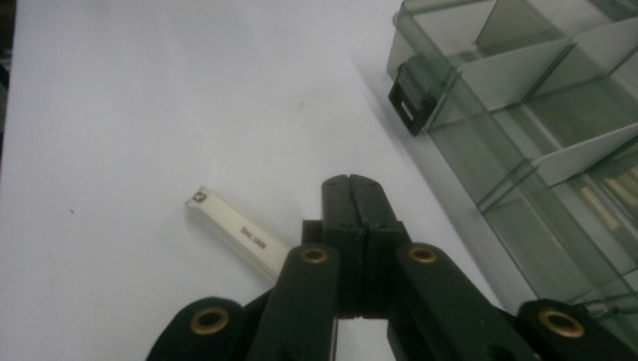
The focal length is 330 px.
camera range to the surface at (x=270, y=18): 8.3 inches
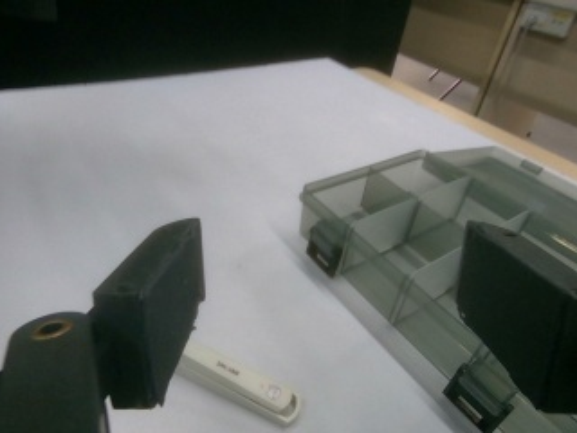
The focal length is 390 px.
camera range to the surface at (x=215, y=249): 10.5 inches
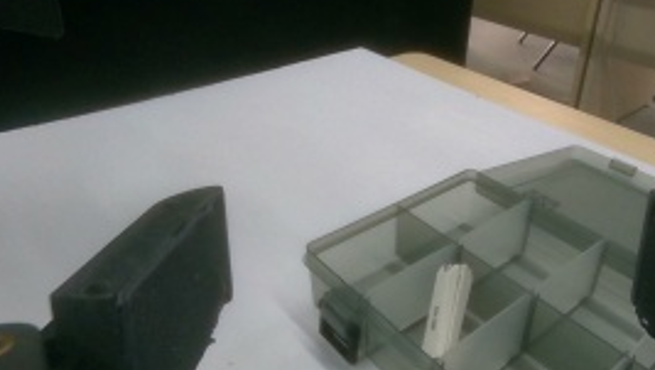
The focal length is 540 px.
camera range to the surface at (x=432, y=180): 16.1 inches
